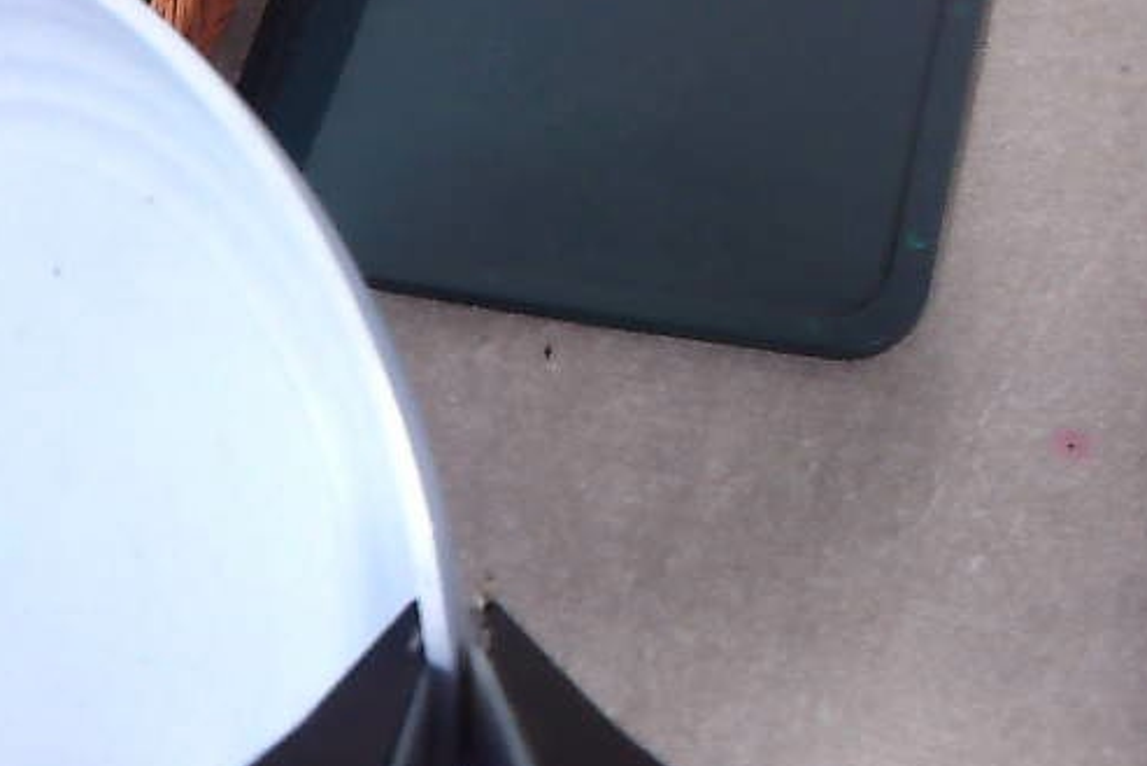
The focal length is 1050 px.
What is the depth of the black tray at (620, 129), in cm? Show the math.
True span ~ 27.3 cm
Edge pixels: (250, 47), (959, 148)
Apparent span = sqrt((959 - 250)**2 + (148 - 47)**2) = 716 px
Distance from the camera = focal length * true span / apparent span = 1050 * 27.3 / 716 = 40.0 cm
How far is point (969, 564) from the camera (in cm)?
30.3
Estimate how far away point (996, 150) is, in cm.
33.6
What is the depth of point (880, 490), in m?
0.316
